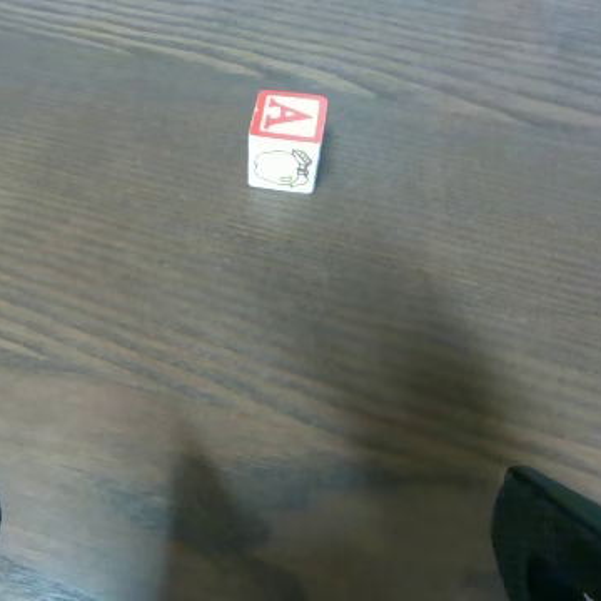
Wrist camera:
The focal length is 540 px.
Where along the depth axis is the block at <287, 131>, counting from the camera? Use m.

0.224 meters.

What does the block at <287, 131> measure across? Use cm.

3.0 centimeters.

